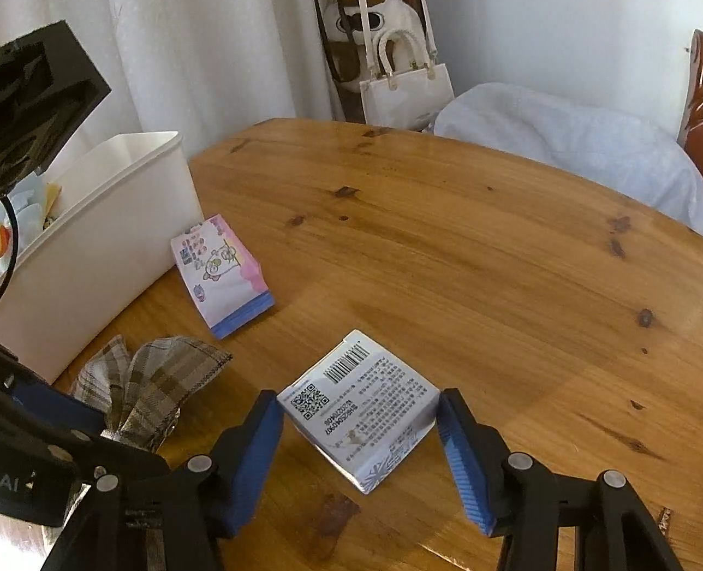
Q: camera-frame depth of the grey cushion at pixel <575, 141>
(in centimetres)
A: Roughly 41.5 centimetres
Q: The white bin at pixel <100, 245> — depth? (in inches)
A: Roughly 6.8 inches
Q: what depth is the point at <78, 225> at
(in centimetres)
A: Roughly 15.4 centimetres
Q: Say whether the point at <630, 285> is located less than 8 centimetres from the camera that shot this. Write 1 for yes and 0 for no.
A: 0
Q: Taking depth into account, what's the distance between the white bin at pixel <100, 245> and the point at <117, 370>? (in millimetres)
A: Roughly 86 millimetres
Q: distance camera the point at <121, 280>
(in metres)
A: Roughly 0.195 metres
